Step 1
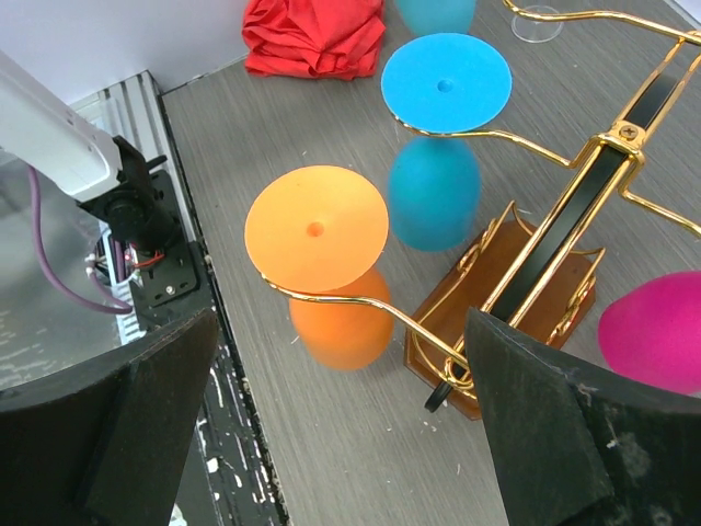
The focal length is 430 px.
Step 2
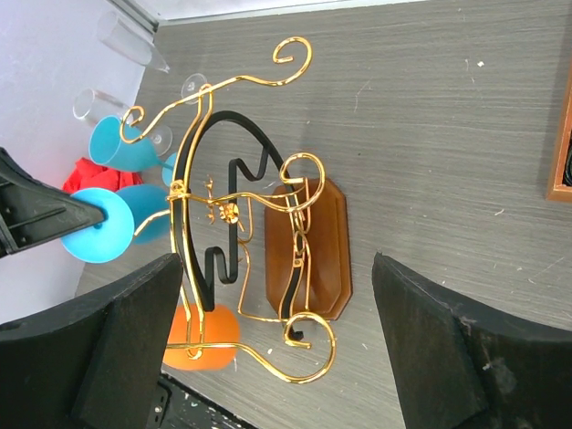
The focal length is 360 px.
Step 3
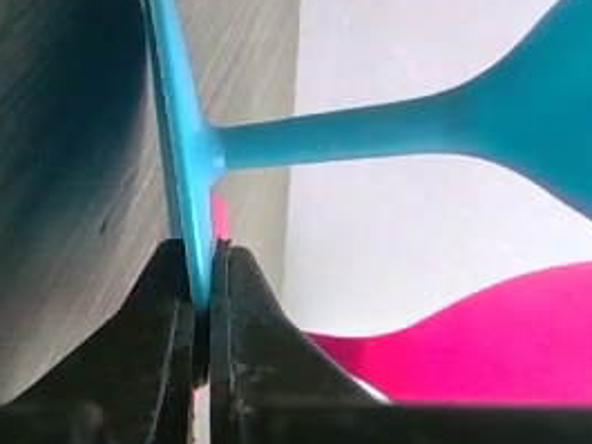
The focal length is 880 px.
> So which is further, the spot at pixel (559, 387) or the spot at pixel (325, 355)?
The spot at pixel (559, 387).
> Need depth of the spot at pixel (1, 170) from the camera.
Approximately 12.0 centimeters.
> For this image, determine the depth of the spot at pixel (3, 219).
Approximately 12.3 centimeters.
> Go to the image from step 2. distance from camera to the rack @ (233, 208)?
Approximately 37.8 centimeters.
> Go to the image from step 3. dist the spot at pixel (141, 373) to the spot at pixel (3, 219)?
Approximately 4.6 centimeters.
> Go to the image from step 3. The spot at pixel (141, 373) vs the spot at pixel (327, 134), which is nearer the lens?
The spot at pixel (141, 373).
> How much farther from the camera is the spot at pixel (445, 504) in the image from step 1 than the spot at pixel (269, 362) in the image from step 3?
32.1 centimeters.
